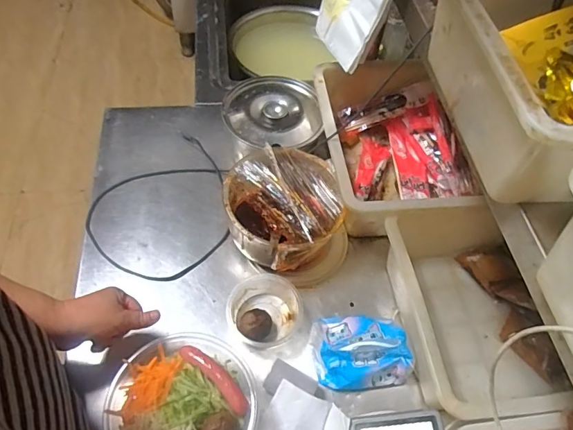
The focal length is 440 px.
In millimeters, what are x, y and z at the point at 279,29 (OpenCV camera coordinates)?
(-22, -579, 1363)

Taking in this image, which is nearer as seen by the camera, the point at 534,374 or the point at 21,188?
the point at 534,374

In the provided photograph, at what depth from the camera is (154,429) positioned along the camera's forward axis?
47.7 centimetres

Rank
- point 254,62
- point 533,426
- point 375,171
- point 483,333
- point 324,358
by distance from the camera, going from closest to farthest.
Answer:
1. point 533,426
2. point 324,358
3. point 483,333
4. point 375,171
5. point 254,62

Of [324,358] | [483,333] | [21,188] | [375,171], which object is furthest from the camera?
[21,188]

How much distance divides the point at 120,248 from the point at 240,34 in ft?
2.916

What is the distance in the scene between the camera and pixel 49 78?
2.373 metres

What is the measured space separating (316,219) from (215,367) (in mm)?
242

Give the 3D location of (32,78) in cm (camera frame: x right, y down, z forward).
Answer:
(-138.6, -74.2, 237.5)

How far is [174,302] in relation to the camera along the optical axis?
64.5 cm

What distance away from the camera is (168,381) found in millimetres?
506

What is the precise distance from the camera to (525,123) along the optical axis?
1.010ft

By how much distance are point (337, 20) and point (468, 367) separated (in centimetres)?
56.2

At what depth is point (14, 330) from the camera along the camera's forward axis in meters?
0.309

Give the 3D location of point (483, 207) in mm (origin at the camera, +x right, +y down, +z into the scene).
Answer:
(283, -10, 627)

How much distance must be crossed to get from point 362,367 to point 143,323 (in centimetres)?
28.3

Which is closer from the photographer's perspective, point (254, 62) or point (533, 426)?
point (533, 426)

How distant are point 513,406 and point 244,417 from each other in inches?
12.04

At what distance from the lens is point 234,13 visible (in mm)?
1376

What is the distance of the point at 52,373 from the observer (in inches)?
13.06

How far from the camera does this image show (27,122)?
2.184m

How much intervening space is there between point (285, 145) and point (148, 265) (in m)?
0.285
